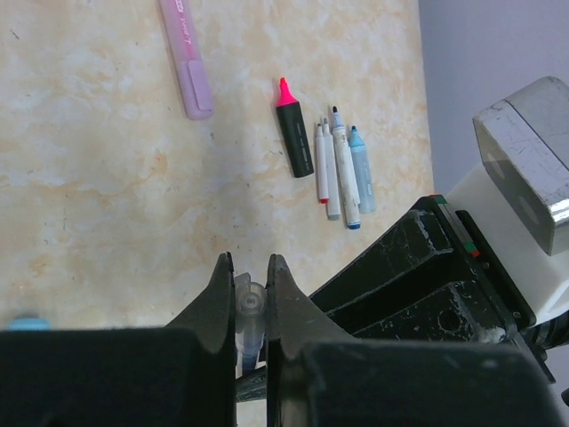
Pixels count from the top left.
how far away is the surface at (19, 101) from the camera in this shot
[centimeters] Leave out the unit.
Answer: 23.7
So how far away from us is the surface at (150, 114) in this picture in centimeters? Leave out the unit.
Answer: 29.7
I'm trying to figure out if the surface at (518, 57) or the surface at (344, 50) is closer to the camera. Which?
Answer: surface at (344, 50)
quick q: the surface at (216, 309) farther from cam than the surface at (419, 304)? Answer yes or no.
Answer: No.
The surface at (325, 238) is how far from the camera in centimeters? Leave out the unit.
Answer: 42.5
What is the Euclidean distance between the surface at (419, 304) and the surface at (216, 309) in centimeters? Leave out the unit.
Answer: 8.8
